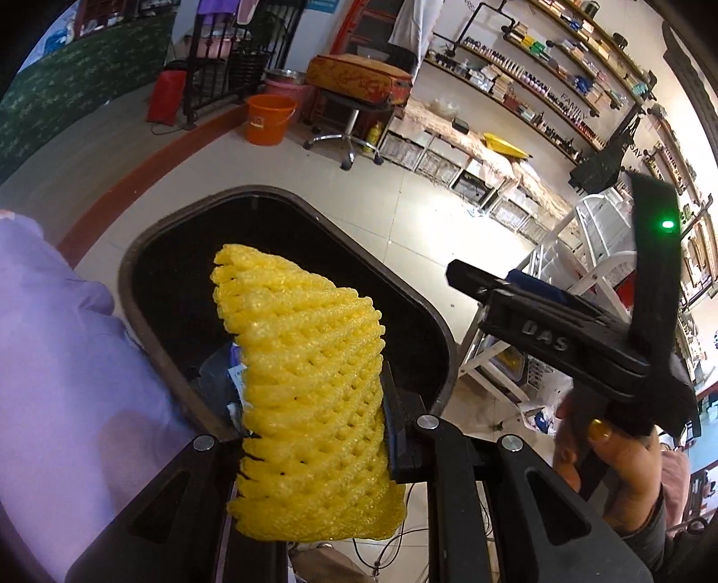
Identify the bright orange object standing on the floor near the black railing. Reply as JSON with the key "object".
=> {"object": "bucket"}
Guess how far the dark brown trash bin seen at (287, 197) is from the lens.
=> 0.9ft, roughly.
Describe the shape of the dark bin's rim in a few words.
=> Rectangle with rounded corners
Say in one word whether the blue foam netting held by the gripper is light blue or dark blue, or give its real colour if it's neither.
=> Yellow
